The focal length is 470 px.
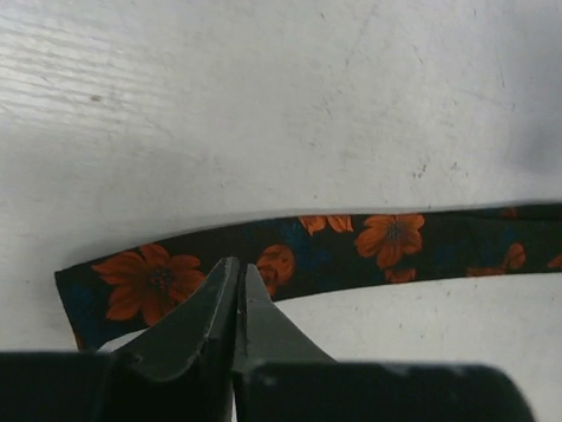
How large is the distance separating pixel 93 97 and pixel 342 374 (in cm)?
17.9

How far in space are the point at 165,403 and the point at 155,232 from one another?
0.543 feet

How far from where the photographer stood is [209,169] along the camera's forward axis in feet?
0.690

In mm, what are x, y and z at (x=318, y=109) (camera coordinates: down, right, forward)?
(-50, 18, 232)

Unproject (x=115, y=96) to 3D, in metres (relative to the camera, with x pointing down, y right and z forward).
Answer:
(-0.047, -0.068, 0.187)

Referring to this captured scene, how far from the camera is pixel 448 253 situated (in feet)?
0.935

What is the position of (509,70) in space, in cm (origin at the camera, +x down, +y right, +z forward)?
(-8.5, 13.8, 28.8)

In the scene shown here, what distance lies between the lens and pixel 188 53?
0.198 m

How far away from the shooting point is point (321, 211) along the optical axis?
9.53 inches

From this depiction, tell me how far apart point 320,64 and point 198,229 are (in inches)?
3.91

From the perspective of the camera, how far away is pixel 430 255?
0.279m

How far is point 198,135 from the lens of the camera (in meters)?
0.206

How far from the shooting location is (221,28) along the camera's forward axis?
203 millimetres

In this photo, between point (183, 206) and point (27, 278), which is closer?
point (27, 278)

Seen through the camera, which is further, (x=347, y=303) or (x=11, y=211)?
(x=347, y=303)

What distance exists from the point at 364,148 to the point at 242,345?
182 millimetres

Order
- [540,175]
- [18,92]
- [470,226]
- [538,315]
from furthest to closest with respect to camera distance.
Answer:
[538,315]
[540,175]
[470,226]
[18,92]

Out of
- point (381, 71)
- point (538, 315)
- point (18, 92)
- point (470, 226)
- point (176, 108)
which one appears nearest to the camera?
point (18, 92)

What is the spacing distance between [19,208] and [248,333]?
0.441 ft

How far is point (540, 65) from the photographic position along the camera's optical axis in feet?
0.982

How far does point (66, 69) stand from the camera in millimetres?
177

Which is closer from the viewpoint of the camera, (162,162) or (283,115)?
(162,162)
